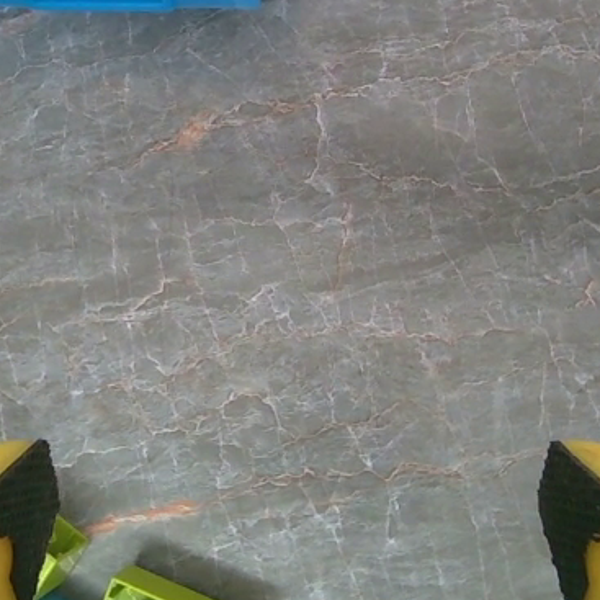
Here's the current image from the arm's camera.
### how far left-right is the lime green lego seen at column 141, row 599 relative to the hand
Looks like 0.059 metres left.

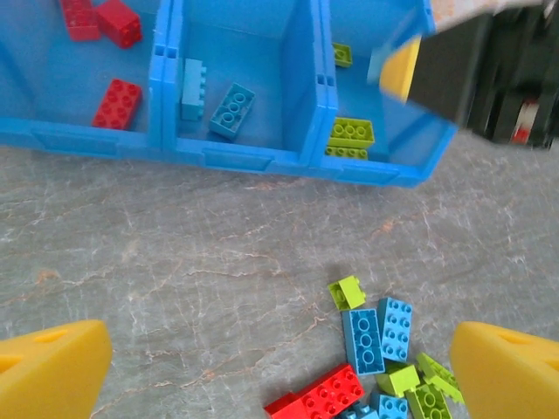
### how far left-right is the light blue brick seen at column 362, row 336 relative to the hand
Looks like 0.087 metres right.

